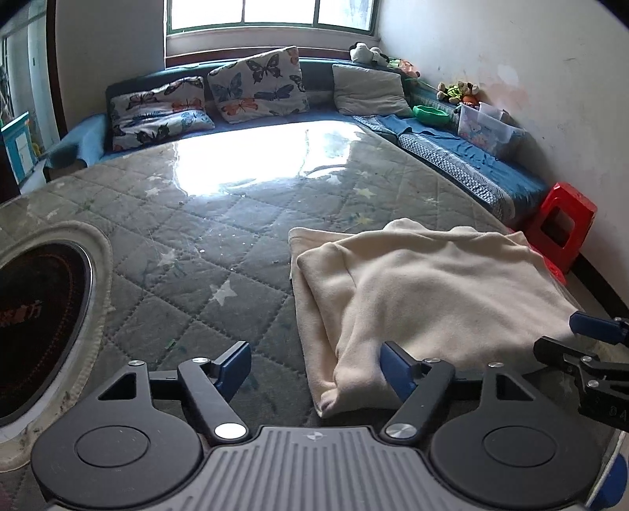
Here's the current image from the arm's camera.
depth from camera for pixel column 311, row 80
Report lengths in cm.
169

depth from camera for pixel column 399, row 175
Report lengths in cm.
39

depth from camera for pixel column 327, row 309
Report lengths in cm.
20

